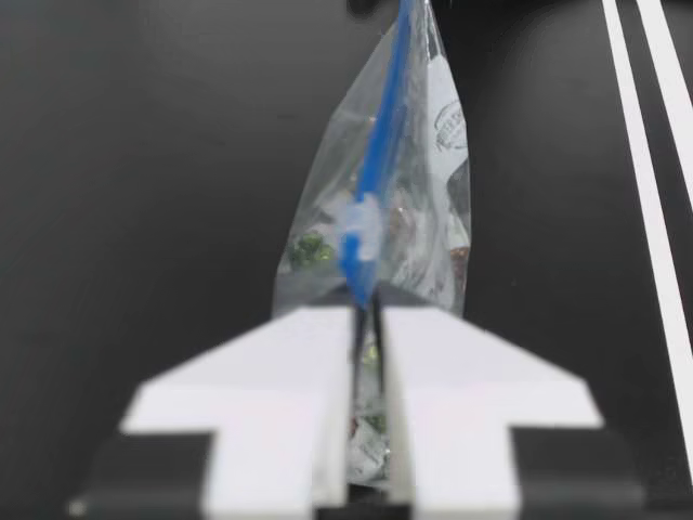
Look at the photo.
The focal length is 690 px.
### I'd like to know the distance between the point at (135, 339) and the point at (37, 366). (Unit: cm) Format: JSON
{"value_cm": 3.9}

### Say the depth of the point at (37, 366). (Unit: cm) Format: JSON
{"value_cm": 28.1}

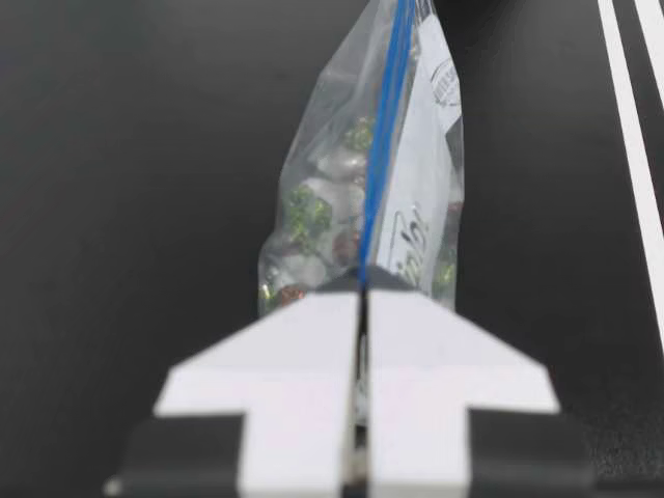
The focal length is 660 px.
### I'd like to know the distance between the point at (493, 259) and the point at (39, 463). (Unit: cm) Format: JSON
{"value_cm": 20.8}

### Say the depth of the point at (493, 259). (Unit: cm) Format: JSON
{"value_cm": 31.4}

